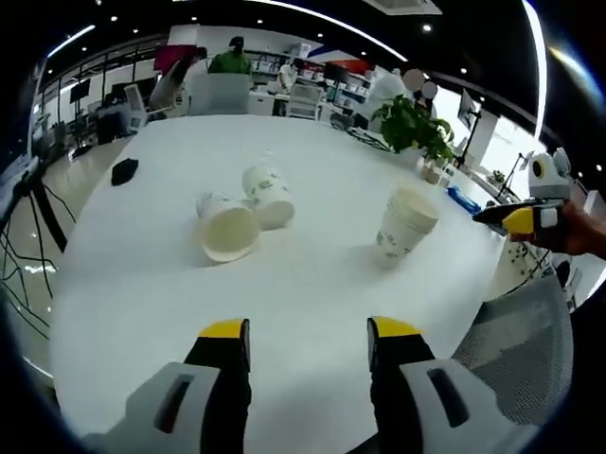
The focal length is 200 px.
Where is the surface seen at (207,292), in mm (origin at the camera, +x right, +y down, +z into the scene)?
(-114, 75, 197)

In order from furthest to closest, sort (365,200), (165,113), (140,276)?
(165,113) → (365,200) → (140,276)

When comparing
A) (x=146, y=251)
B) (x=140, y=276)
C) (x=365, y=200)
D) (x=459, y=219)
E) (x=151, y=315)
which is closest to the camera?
(x=151, y=315)

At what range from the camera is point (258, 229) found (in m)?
0.236

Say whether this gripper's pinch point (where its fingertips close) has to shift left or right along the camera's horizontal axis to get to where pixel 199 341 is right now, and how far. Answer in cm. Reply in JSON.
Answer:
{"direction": "left", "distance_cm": 5.0}

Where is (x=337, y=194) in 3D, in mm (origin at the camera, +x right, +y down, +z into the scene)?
(63, -70, 430)

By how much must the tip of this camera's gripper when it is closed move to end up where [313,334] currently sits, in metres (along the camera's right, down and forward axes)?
(0.008, 0.064, 0.067)

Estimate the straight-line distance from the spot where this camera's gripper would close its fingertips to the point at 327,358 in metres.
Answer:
0.099

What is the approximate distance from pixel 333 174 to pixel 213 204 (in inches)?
14.36

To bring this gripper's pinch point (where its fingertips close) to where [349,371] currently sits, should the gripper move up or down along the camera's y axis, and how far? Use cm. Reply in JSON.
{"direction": "down", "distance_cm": 9.8}

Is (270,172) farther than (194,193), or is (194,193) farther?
(194,193)

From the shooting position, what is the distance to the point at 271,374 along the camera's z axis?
0.489ft

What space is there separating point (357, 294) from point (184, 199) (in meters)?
0.322

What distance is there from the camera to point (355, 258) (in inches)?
11.49

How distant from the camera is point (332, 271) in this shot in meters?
0.263

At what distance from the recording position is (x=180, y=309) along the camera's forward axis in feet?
0.560

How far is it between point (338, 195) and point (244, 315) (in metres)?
0.317

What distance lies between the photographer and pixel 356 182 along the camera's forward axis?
1.669 ft

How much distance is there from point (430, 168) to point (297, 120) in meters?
0.733

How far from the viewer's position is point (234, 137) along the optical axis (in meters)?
0.587

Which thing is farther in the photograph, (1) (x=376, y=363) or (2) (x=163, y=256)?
(2) (x=163, y=256)

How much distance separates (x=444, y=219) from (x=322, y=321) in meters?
0.488

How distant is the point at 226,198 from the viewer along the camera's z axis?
22.2cm

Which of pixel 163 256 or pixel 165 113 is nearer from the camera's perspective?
pixel 163 256

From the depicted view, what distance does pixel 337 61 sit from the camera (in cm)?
396.3

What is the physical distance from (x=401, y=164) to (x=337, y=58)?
525.2cm

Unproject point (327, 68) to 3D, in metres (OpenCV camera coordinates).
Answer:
(0.341, -2.933, 2.850)
